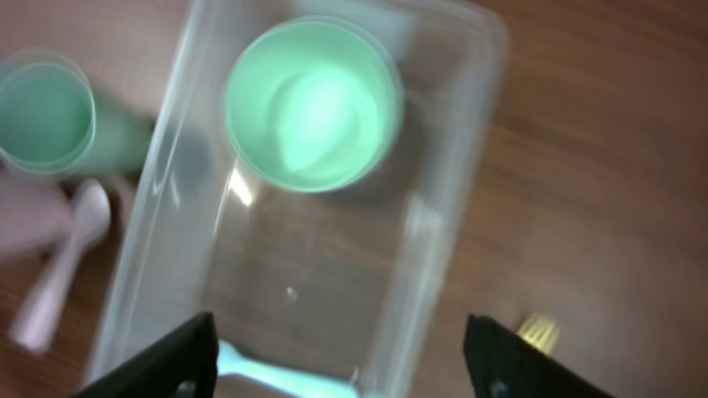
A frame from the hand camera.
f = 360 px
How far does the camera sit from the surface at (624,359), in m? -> approx. 0.30 m
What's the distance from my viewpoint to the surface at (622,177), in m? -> approx. 0.30 m
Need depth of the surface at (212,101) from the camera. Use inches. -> approx. 12 in
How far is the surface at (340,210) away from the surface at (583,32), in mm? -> approx. 258 mm
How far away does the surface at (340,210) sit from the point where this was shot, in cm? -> approx. 31 cm
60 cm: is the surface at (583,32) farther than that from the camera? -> no
